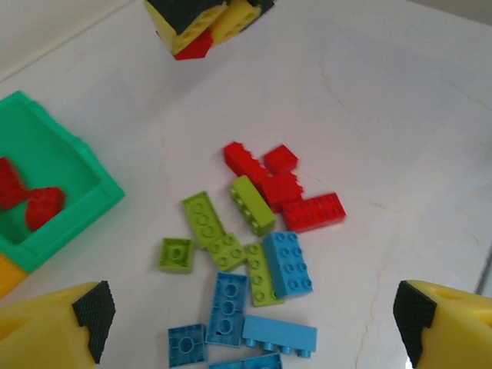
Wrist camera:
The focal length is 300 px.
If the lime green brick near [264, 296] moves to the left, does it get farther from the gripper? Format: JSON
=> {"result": false}
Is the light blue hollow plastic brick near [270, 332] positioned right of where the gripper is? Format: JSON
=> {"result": true}
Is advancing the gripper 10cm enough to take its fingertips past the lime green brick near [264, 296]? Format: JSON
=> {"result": false}
